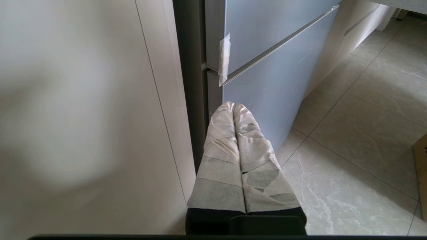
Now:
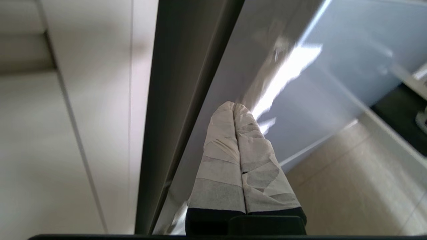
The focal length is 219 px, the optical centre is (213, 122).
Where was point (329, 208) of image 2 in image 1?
[365, 120]
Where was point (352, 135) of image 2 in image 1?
[362, 55]
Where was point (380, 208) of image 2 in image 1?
[417, 105]
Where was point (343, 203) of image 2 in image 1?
[376, 112]
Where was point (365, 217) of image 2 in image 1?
[404, 117]
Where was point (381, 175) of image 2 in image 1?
[407, 78]
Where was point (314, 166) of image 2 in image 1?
[336, 91]
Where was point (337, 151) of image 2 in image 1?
[354, 73]
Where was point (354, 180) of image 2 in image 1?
[381, 91]
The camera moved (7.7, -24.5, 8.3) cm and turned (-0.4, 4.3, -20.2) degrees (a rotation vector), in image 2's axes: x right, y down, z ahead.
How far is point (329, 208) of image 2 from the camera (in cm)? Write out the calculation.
Match in image 1: (365, 120)
Lens distortion: small
Without the rotation = (365, 120) rotated by (0.4, -4.3, 20.2) degrees = (334, 166)
Disparity in y = 166 - 208 = -42 px
Pixels from centre = 166 - 122 = 44 px
Depth = (focal length * move down - pixels from centre * move ahead) / disparity = (219 * (-24.5) - 44 * 8.3) / (-42) = (-5365.5 - 365.2) / (-42) = -5730.7 / (-42) = 136.4 cm
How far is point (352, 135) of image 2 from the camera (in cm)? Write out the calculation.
Match in image 1: (362, 55)
Lens distortion: small
Without the rotation = (362, 55) rotated by (0.4, -4.3, 20.2) degrees = (353, 107)
Disparity in y = 107 - 135 = -28 px
Pixels from centre = 107 - 122 = -15 px
Depth = (focal length * move down - pixels from centre * move ahead) / disparity = (219 * (-24.5) - (-15) * 8.3) / (-28) = (-5365.5 - (-124.5)) / (-28) = -5241 / (-28) = 187.2 cm
